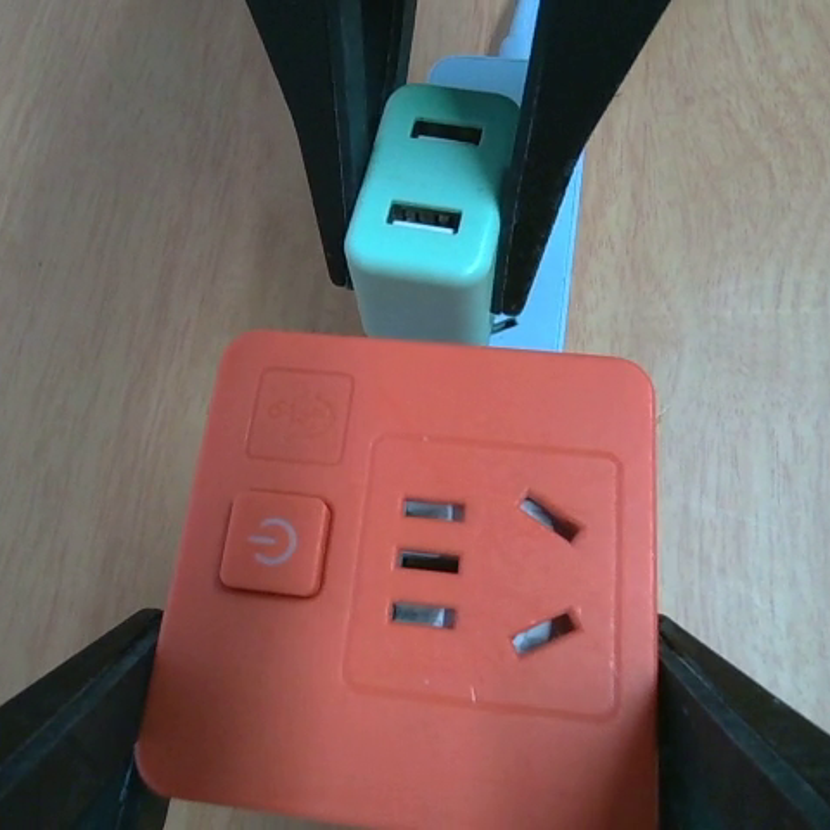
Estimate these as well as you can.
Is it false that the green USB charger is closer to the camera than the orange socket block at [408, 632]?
yes

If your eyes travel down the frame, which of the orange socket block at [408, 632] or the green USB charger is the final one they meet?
the orange socket block

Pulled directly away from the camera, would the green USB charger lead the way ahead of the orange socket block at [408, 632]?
yes

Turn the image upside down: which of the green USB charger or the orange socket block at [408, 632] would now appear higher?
the orange socket block

